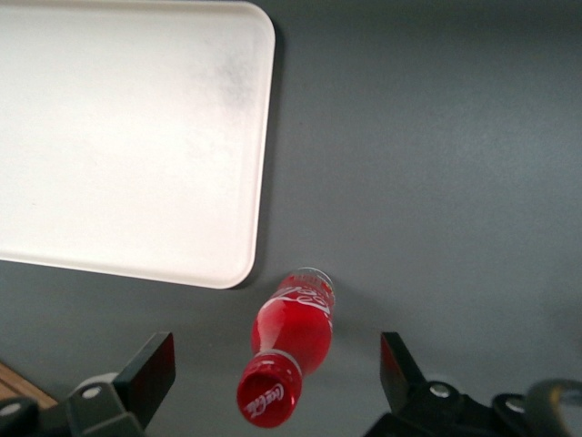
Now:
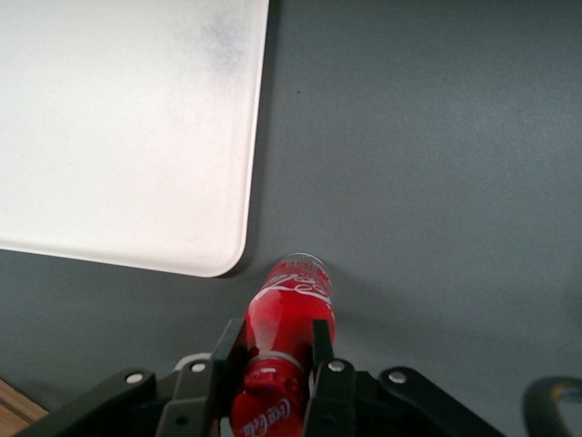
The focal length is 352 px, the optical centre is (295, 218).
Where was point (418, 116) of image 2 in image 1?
[407, 143]
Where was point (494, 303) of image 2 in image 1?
[479, 311]
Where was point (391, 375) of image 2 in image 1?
on the gripper
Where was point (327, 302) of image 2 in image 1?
[326, 312]
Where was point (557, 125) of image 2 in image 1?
[531, 151]
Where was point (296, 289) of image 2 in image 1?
[297, 299]
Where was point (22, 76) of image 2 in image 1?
[57, 111]
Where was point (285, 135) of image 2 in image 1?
[289, 161]
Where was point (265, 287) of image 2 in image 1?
[272, 297]
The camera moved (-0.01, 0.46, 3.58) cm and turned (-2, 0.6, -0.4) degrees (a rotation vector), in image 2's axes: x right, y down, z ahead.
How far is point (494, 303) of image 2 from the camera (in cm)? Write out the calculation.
Match in image 1: (479, 311)
Lens distortion: small
Without the rotation = (479, 311) rotated by (2, -0.6, 0.4) degrees = (472, 299)
Disparity in x = 472 − 494 = -22 px
Pixels from centre = 472 − 295 = 177 px
Depth = (focal length × move right − pixels from centre × move ahead) / disparity = (352 × (-0.01) − 177 × 3.58) / (-22) = (-3.52 − 633.66) / (-22) = -637.18 / (-22) = 29.0 cm
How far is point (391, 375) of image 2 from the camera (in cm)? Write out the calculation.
Match in image 1: it moves with the camera, so can't triangulate
Depth by eye ≈ 10.2 cm
